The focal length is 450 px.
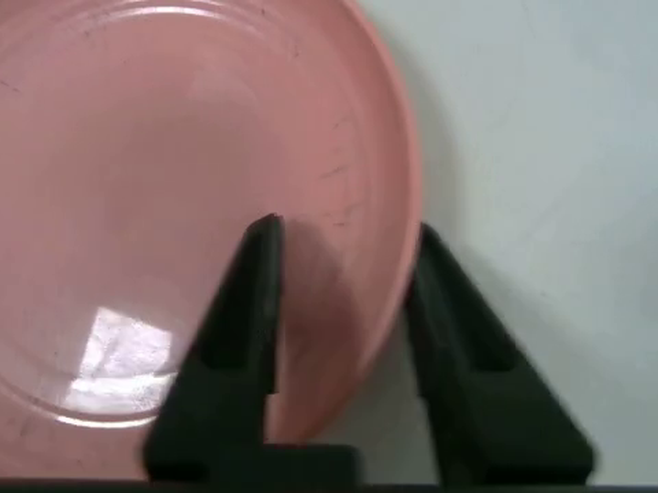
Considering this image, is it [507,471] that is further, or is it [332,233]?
[332,233]

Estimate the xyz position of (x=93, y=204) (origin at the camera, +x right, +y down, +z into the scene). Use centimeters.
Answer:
(-8.2, -1.5, 15.1)

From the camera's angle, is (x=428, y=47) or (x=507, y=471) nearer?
(x=507, y=471)

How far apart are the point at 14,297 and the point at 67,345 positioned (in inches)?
1.06

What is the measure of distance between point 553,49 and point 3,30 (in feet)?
0.604

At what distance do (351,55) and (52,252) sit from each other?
4.65 inches

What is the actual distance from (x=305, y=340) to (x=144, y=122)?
95mm

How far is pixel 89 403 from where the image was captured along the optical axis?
0.421ft

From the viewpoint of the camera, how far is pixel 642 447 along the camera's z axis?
0.378ft

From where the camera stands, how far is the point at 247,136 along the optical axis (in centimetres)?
14.8

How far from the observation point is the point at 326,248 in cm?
13.4

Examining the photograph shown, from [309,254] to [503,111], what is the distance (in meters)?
0.072

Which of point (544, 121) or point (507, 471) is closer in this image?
point (507, 471)

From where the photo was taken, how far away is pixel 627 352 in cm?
12.0

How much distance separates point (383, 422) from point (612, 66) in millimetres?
126

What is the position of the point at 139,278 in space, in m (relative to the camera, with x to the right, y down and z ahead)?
(-0.062, 0.011, 0.143)

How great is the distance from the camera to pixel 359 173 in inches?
5.20

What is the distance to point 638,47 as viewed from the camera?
0.454 feet

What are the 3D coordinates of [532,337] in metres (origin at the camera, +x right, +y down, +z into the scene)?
(0.054, 0.024, 0.122)

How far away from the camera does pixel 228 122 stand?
0.149 meters

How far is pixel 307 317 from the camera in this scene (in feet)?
0.411
